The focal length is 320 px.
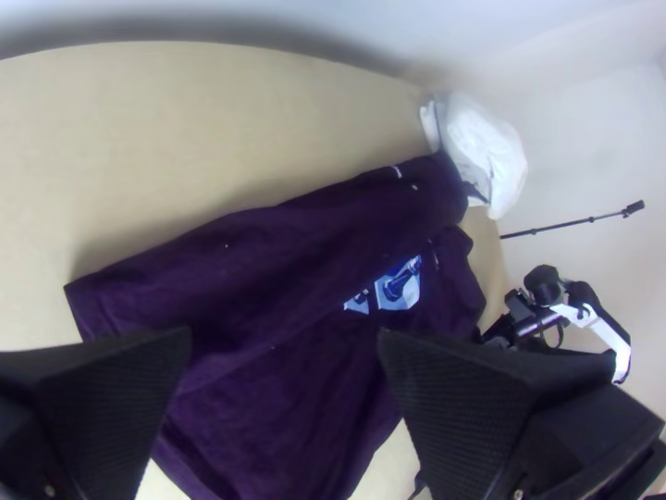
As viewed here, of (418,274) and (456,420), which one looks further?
(418,274)

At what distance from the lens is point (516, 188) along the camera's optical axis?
670 millimetres

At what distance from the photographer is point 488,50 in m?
0.88

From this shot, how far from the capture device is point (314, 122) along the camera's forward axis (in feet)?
1.33

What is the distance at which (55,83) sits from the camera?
0.614 feet

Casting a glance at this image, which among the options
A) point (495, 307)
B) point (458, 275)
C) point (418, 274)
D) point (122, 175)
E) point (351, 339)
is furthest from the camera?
point (495, 307)

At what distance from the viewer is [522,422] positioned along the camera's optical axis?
47 mm

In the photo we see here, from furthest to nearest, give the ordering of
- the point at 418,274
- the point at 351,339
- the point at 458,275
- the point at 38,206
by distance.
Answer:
the point at 458,275 → the point at 418,274 → the point at 351,339 → the point at 38,206

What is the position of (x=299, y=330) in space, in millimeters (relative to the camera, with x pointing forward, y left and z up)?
(304, 32, -78)

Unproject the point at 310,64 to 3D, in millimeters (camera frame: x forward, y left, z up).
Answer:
(428, 25, 282)

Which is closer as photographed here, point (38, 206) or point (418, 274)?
point (38, 206)

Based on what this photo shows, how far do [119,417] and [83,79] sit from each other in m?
0.32

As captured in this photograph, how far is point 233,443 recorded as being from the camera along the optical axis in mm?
253

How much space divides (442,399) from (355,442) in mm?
334

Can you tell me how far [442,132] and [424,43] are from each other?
0.40 m

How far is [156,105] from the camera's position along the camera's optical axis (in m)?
0.26

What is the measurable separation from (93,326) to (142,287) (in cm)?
5.1

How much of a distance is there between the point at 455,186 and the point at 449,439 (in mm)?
552

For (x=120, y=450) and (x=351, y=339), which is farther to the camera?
(x=351, y=339)

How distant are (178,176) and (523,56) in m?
1.21

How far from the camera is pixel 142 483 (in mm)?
190

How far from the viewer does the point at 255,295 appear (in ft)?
0.92

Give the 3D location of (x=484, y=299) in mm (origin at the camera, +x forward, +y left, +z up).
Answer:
(599, -313, -98)
